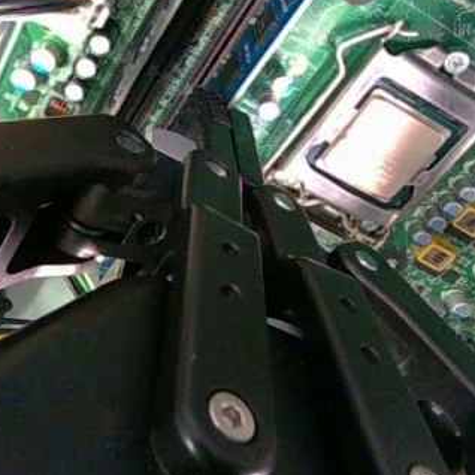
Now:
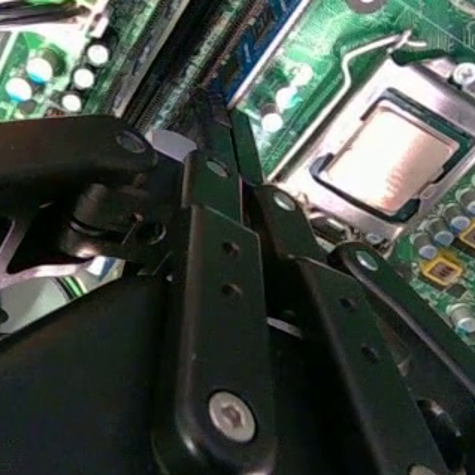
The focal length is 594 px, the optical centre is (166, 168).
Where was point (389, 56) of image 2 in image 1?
[382, 45]
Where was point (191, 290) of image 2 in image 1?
on the gripper
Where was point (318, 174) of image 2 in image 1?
[314, 161]
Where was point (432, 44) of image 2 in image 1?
[424, 34]
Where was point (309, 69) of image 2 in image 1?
[305, 59]
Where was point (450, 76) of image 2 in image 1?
[441, 66]
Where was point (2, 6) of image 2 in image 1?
out of view
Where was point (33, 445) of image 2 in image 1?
on the gripper
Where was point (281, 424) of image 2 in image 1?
on the gripper
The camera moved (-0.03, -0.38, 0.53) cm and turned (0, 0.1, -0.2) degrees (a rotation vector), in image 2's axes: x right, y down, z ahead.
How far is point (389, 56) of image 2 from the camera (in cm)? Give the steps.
In image 1: (382, 45)
Lens distortion: small
With the camera's turn undone = (382, 45) rotated by (0, -0.1, 0.2) degrees = (381, 46)
Disparity in y = 46 - 56 = -10 px
Pixels from centre = 46 - 168 = -122 px
Depth = (focal length · move down - pixels from centre · move ahead) / disparity = (594 · (-0.38) - (-122) · 0.53) / (-10) = (-225.72 - (-64.66)) / (-10) = -161.06 / (-10) = 16.1 cm
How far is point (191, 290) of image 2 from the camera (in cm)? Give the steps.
In image 1: it moves with the camera, so can't triangulate
Estimated depth ≈ 8.3 cm
